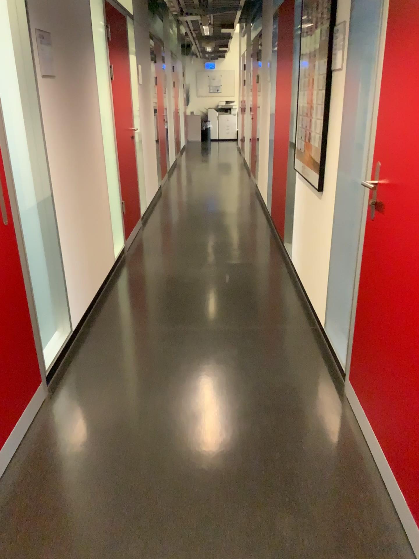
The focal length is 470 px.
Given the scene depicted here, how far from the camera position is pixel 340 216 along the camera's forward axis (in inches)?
92.1

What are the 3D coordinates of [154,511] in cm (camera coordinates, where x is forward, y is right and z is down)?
(169, -19, 86)

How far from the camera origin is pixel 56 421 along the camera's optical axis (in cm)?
215

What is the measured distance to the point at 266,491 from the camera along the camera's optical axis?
5.77 ft

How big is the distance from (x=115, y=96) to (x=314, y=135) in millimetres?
2032

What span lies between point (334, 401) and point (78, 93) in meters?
2.38

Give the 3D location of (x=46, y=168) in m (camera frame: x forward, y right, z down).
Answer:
(2.41, -0.84, -0.54)

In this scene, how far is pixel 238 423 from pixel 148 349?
84 cm

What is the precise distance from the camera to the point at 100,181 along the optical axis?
3453mm

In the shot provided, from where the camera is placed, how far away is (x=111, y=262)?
387 centimetres

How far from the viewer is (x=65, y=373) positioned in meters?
2.54

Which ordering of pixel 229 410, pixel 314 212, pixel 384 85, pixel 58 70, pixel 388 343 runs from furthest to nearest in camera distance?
pixel 314 212, pixel 58 70, pixel 229 410, pixel 388 343, pixel 384 85

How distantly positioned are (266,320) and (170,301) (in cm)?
74

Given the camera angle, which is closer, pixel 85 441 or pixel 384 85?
pixel 384 85

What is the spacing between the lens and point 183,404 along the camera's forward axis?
2266mm

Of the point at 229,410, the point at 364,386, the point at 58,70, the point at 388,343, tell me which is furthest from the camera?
the point at 58,70

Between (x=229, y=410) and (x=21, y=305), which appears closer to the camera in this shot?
(x=21, y=305)

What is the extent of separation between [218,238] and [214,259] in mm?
681

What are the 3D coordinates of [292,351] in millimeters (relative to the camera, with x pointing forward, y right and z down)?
(2711, 488, 455)

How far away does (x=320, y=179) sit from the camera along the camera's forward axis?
2723 mm

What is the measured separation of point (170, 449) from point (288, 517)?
56 cm

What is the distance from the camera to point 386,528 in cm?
160
